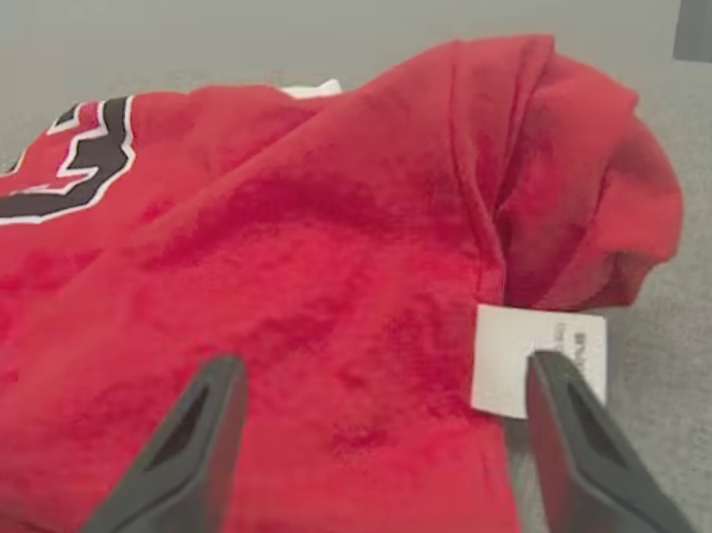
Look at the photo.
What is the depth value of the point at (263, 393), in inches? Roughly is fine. Close to 6 in.
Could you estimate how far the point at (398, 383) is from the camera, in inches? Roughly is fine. Its depth is about 6 in.
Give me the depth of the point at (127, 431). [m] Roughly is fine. I'd estimate 0.14 m.
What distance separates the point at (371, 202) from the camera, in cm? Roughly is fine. 16 cm.
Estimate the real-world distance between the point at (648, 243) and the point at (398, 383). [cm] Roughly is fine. Somewhere around 6 cm.
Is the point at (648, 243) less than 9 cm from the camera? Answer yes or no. no
